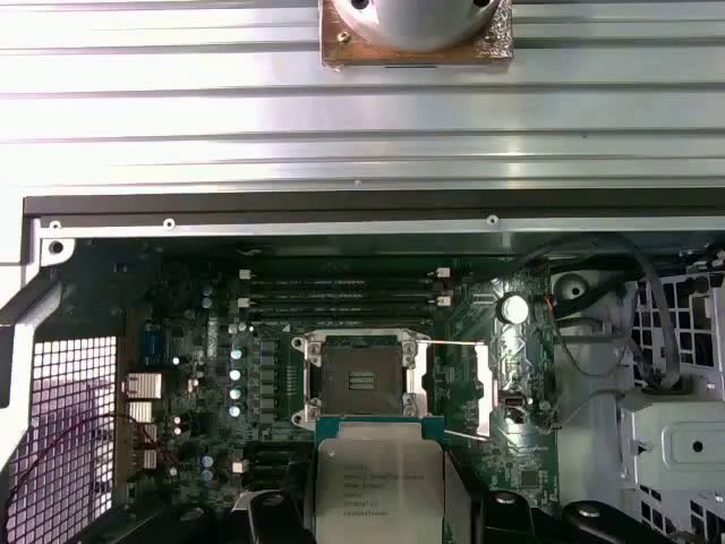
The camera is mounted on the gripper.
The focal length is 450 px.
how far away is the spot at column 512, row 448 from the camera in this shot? around 12.8 in
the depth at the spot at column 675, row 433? around 9.6 in
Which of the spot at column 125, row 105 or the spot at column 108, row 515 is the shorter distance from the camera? the spot at column 108, row 515
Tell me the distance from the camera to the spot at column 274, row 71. around 14.7 in
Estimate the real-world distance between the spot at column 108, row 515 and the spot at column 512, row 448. around 10.9 in
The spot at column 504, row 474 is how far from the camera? around 12.7 in
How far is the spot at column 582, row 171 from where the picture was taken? around 14.3 in
